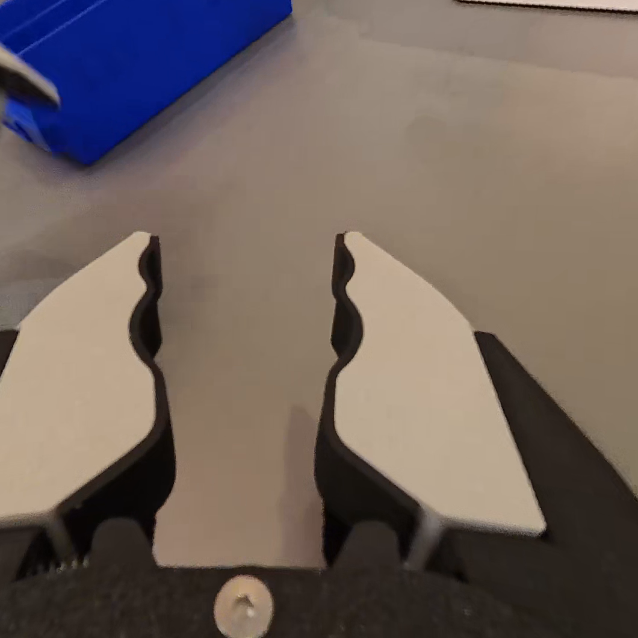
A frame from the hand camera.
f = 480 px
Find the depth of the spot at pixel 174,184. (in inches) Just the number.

13.3

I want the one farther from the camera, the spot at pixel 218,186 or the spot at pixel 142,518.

spot at pixel 218,186

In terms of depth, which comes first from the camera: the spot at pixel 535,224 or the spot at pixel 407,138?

spot at pixel 535,224

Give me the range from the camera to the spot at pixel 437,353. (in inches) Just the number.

3.6

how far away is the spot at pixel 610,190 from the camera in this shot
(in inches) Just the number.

9.6

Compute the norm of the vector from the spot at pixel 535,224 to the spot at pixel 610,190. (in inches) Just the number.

1.5

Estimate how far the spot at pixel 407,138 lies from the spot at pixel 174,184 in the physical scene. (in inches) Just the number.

6.5

